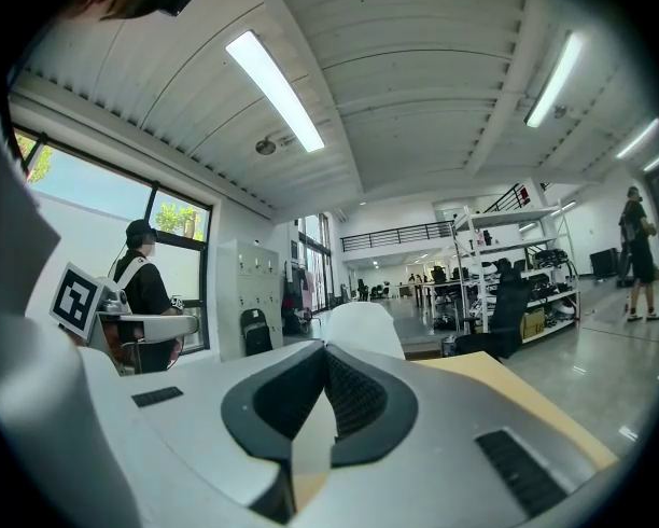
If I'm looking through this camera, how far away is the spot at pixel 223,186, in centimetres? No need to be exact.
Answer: 204 centimetres
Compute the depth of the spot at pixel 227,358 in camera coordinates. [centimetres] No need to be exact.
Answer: 173 centimetres
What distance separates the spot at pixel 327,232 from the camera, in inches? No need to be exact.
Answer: 191 inches
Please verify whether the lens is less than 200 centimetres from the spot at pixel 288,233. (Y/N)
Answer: N
